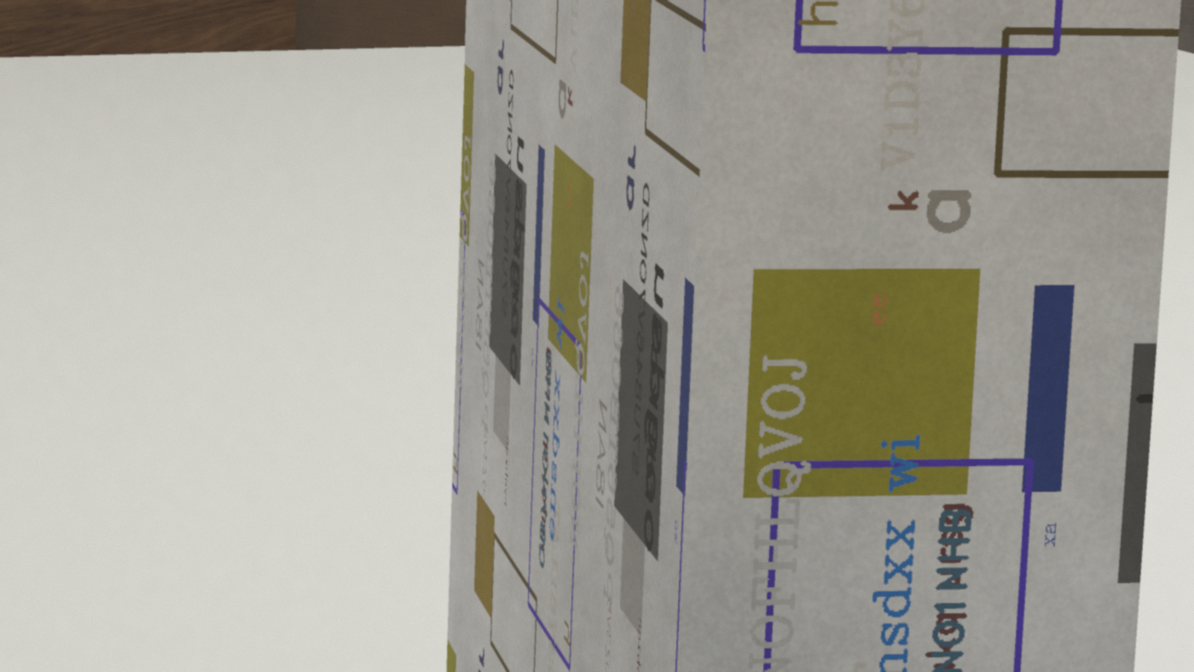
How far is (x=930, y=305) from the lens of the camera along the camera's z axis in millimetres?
471

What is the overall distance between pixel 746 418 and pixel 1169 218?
0.870 metres

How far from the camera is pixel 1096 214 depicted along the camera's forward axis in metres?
0.473

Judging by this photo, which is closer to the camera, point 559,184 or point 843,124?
point 843,124

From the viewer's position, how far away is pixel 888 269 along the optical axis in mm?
469

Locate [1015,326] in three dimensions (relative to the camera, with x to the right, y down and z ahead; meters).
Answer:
(0.052, -0.001, 0.474)

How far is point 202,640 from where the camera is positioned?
791 millimetres

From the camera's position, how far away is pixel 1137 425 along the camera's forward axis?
0.480m

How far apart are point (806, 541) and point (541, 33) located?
11.6cm

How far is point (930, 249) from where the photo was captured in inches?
18.48

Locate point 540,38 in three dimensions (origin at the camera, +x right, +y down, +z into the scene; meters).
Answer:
(-0.008, -0.044, 0.562)

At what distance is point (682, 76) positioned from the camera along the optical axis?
0.470 meters

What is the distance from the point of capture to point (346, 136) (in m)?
1.424

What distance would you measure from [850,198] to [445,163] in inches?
35.98

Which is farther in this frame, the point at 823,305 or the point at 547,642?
the point at 547,642

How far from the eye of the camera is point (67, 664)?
771 mm

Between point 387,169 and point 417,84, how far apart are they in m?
0.207

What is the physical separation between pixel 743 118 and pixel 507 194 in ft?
0.436

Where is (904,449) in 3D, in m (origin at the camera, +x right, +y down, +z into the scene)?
(0.038, 0.014, 0.474)

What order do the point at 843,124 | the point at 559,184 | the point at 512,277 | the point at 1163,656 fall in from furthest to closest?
the point at 1163,656 > the point at 512,277 > the point at 559,184 > the point at 843,124

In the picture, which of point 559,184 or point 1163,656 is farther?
point 1163,656

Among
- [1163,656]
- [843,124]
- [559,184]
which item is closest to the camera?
[843,124]
